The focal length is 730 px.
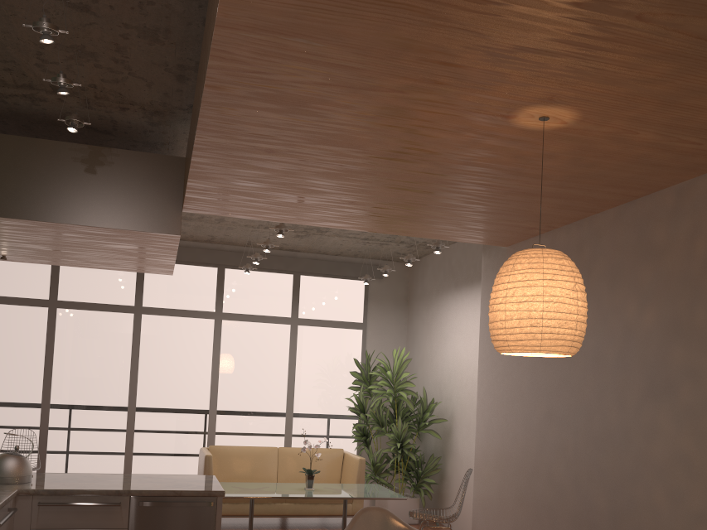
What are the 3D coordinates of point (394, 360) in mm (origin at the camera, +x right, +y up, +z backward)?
(489, -1129, -8568)

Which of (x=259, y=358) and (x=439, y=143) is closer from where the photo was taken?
(x=439, y=143)

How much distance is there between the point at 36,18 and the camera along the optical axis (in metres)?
3.94

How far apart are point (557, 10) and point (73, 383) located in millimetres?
8210

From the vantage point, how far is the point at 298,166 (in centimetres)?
415

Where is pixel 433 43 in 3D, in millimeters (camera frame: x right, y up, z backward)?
(278, 764, -2644)

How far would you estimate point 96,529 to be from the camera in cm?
425

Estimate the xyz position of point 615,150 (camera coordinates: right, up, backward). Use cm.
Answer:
(127, 55, -361)

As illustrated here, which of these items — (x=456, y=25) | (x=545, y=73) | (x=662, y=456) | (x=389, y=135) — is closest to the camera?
(x=456, y=25)

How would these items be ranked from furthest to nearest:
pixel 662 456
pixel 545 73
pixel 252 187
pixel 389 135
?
pixel 252 187, pixel 662 456, pixel 389 135, pixel 545 73

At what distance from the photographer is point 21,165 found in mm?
5142

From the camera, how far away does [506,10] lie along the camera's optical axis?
7.88ft

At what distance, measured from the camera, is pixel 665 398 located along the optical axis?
394cm

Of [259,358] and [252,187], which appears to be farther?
[259,358]

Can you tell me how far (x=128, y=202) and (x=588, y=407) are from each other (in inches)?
136

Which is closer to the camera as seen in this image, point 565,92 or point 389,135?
point 565,92

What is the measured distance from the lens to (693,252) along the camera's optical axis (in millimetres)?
3899

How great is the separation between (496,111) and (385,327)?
7241mm

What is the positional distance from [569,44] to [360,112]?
101cm

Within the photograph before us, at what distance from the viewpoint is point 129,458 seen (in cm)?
911

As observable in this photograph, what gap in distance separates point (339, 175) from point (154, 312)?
5864 millimetres

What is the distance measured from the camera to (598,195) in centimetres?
439

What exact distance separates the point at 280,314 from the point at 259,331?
378 millimetres
